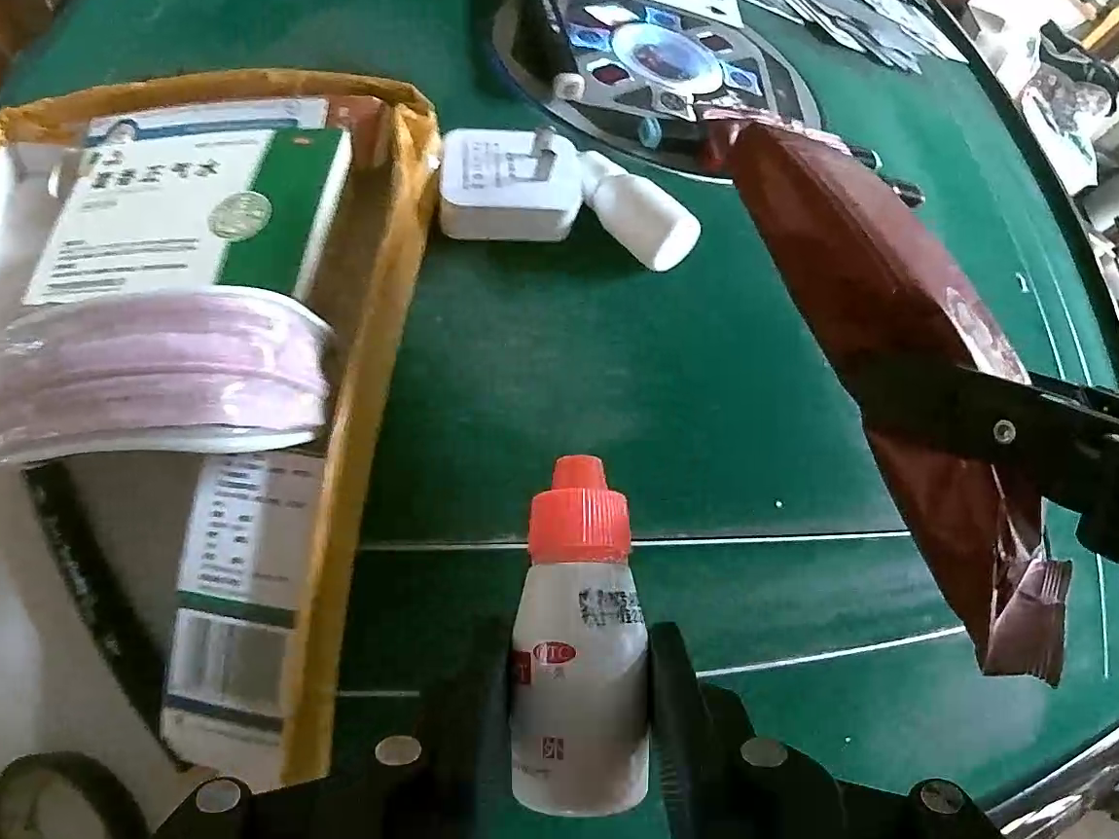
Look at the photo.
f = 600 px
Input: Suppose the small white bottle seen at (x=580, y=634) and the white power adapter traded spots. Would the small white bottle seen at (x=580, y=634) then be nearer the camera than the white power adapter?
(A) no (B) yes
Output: A
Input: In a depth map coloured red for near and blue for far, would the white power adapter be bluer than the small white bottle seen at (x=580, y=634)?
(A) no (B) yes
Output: B
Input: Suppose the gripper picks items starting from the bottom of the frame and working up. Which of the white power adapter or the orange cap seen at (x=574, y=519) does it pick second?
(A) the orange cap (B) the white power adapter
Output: B
